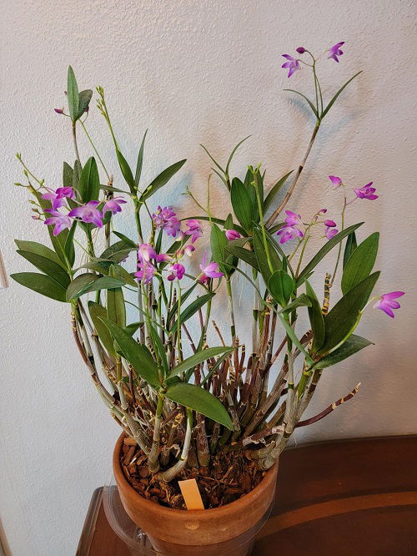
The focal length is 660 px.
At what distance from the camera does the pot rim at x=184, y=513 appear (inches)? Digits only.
25.0
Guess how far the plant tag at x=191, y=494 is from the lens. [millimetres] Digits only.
640
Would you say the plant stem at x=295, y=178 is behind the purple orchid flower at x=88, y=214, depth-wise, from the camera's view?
yes
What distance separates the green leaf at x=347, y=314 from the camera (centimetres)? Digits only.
55.7
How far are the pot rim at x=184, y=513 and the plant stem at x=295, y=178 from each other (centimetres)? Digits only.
34.8
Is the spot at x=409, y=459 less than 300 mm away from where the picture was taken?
no
